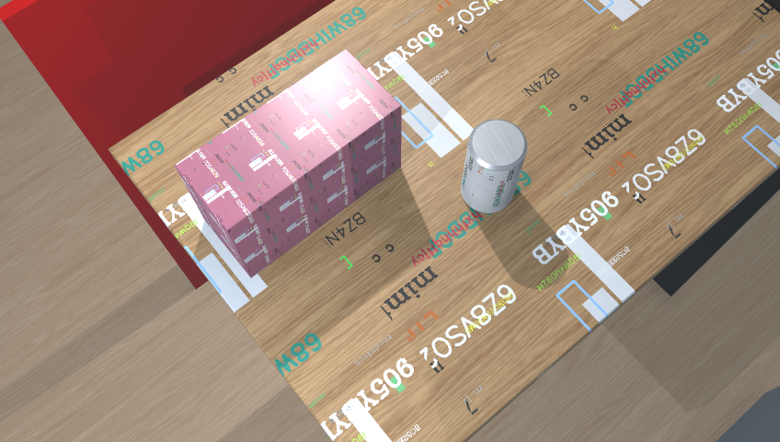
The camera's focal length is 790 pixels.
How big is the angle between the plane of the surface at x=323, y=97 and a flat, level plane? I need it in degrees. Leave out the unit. 0
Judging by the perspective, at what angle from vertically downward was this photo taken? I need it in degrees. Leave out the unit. 24
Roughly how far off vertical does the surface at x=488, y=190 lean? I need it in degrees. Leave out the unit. 0
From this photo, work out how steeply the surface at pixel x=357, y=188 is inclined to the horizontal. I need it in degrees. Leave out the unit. 90
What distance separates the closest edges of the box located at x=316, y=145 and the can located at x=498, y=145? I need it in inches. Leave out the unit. 3.1
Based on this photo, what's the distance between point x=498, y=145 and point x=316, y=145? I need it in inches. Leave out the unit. 7.9
